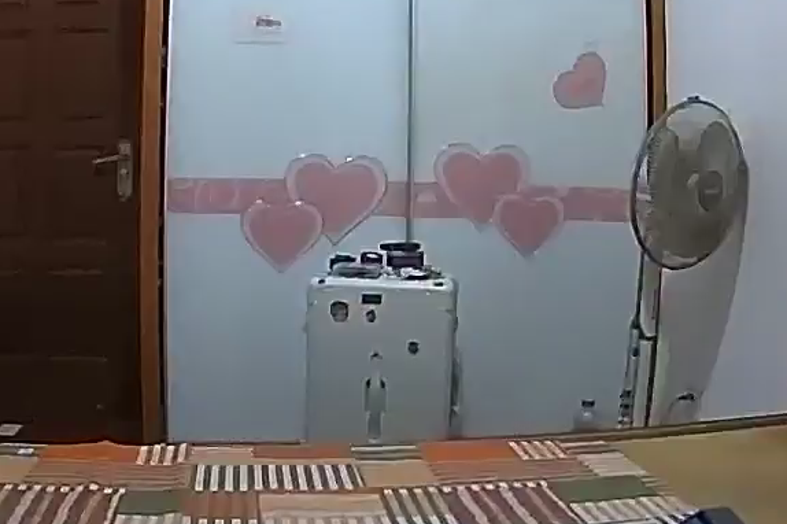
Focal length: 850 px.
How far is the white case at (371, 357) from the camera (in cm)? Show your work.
Real size ≈ 35.9 cm
Edge pixels: (306, 357), (454, 359)
Size in pixels = sqrt((454 - 306)^2 + (359 - 357)^2) = 148 px
Distance = focal length * real size / size in pixels = 850 * 35.9 / 148 = 206.2 cm
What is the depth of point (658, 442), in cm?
158.4
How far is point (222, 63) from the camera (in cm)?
230.6
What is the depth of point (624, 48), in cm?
242.0
